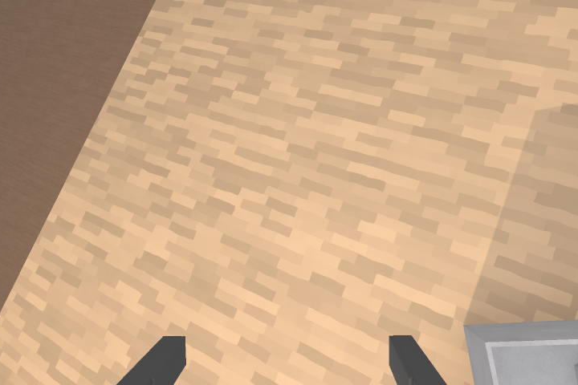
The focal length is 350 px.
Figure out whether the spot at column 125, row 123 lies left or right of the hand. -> Aligning the TCP with the spot at column 125, row 123 requires a shift to the left.
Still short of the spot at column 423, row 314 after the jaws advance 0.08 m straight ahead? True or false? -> true
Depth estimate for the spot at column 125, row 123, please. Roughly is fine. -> The range from the camera to the spot at column 125, row 123 is 0.40 m.
